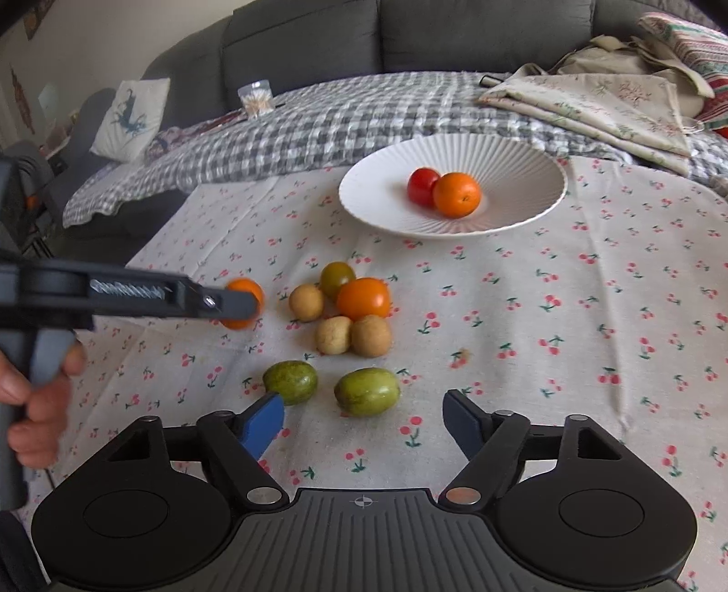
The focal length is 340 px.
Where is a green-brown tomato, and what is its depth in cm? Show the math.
Pixel: (336, 278)
Edges: (323, 292), (347, 263)
Apparent size = sqrt((347 - 323)^2 + (292 - 263)^2) = 38 px
Real size ≈ 2.9 cm
Distance = focal length * real size / apparent size = 340 * 2.9 / 38 = 25.9 cm
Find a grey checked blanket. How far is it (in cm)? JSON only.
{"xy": [318, 122], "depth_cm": 45.5}
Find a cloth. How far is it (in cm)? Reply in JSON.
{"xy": [591, 318], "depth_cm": 19.4}
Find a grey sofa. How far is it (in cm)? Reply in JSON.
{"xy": [409, 36], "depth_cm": 66.3}
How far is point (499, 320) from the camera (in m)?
0.21
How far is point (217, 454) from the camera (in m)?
0.07
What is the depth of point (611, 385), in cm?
15.9
